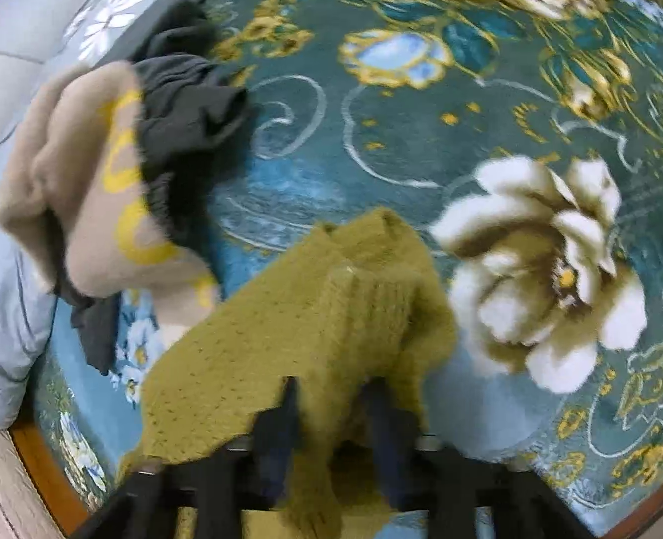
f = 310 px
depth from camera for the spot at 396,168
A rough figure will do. about 0.19 m
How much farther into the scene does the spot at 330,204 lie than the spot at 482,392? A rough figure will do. about 0.04 m
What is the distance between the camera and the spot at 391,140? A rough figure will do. about 0.19 m
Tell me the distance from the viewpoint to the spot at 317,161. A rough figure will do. about 0.21 m
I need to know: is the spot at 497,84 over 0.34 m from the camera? nope
